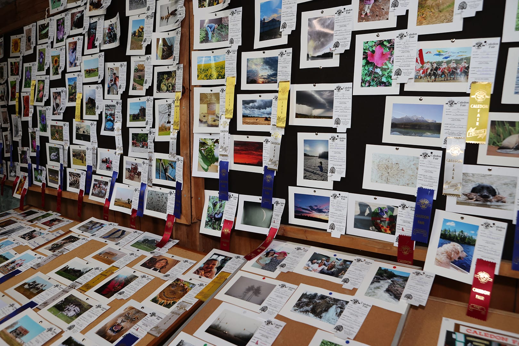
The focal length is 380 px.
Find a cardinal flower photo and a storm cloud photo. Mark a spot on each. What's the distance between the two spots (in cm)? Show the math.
Cardinal flower photo: pixel (377, 63), depth ≈ 114.0 cm
Storm cloud photo: pixel (320, 38), depth ≈ 120.8 cm
Gap across the image ≈ 18.9 cm
Depth gap = 120.8 − 114.0 = 6.8 cm
Total distance = √(gap across the image² + depth gap²) = √(18.9² + 6.8²) = 20.1 cm
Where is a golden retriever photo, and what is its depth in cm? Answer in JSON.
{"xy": [456, 245], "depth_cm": 108.8}
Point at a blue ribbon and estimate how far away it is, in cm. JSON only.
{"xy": [422, 215], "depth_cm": 112.3}
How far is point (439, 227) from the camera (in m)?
1.11
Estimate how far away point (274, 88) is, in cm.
131.1
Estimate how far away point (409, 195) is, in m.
1.15
